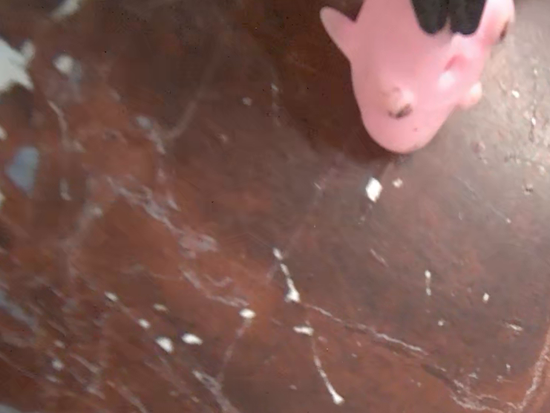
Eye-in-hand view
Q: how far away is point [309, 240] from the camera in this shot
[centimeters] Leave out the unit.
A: 14.0
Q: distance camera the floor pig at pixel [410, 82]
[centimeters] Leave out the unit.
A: 10.8
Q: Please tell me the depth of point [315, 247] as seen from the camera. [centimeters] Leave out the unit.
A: 14.0
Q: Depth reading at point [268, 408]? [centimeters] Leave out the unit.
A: 14.0
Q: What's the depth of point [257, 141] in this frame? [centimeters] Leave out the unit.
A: 14.0
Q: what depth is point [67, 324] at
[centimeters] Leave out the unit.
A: 14.2
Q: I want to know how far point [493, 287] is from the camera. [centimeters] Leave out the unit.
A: 13.7
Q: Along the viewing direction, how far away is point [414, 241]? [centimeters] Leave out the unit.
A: 13.8
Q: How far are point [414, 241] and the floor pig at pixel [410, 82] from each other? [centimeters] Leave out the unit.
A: 4.6
